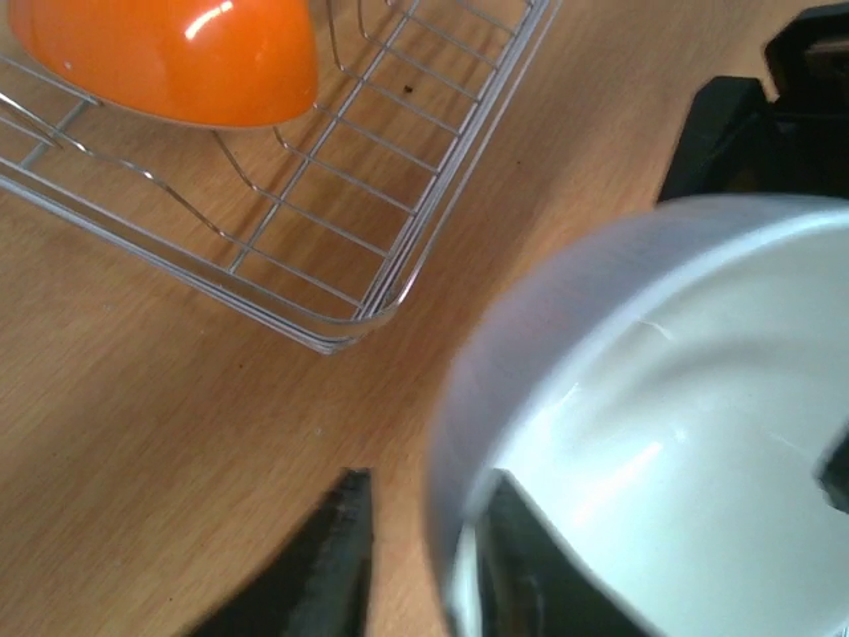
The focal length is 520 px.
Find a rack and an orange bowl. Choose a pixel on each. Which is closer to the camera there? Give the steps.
Rack: pixel (316, 224), depth: about 28.9 cm
Orange bowl: pixel (204, 63), depth: about 18.3 cm
Comparison: 18.3 < 28.9
Closer to the camera: orange bowl
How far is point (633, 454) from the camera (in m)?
0.126
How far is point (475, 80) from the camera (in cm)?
34.3
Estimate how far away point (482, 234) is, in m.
0.307
